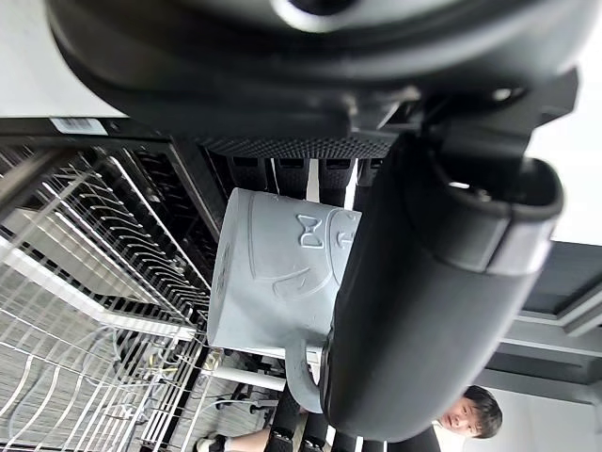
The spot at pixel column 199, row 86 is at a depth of 4.6 cm.
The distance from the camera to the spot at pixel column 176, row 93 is 4.8 cm.
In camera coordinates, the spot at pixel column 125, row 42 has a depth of 4.3 cm.
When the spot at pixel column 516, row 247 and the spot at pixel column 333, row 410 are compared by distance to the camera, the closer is the spot at pixel column 516, row 247.
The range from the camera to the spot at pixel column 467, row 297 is 4.5 cm.
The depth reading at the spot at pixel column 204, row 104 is 4.9 cm.
